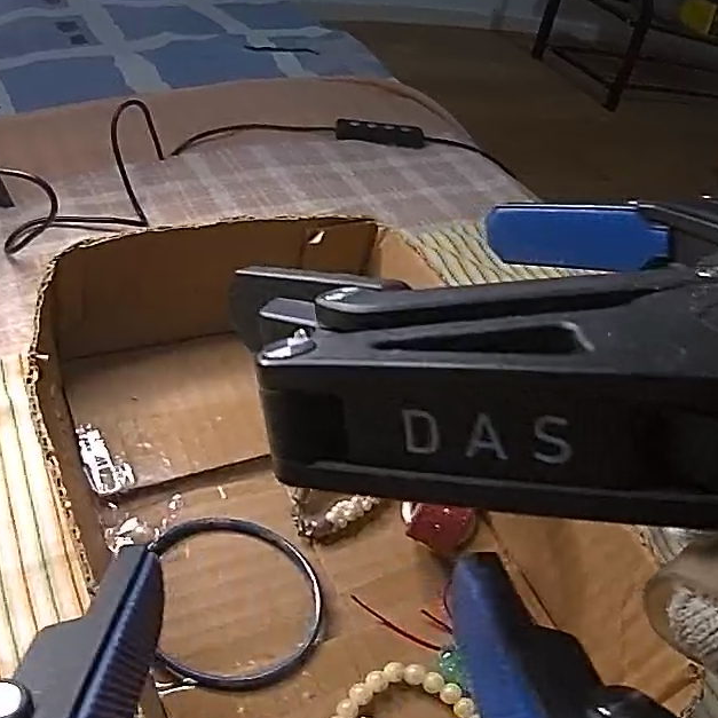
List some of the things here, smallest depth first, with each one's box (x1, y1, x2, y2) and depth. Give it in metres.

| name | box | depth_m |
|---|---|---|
| red jewelry item | [401, 502, 478, 557] | 0.254 |
| pearl necklace | [289, 488, 381, 544] | 0.281 |

